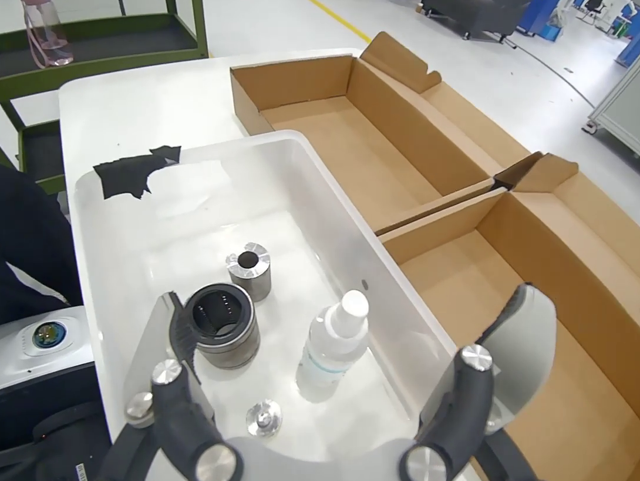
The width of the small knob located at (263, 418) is 3 centimeters.
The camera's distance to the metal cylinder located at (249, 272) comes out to 24 centimeters.
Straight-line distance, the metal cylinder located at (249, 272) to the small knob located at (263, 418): 12 centimeters.
